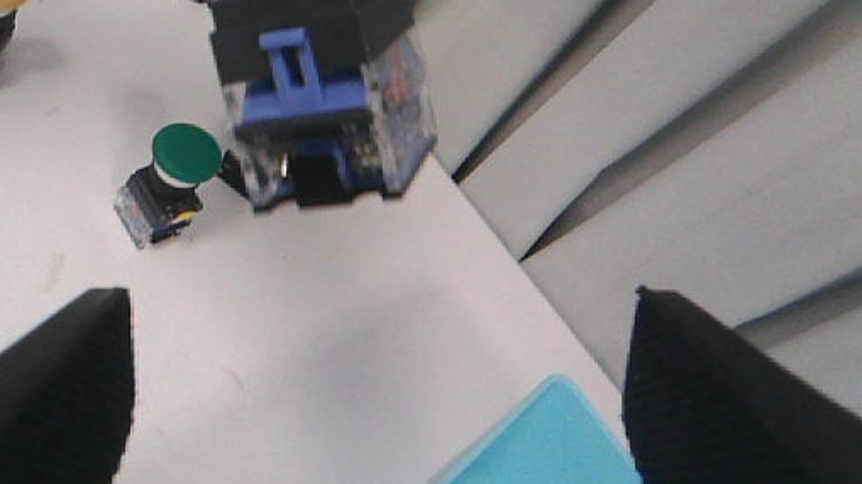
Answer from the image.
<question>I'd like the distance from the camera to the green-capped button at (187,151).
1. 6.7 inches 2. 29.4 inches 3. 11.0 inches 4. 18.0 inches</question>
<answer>4</answer>
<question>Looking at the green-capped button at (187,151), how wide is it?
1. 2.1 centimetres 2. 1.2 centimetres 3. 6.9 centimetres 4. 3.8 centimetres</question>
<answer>4</answer>
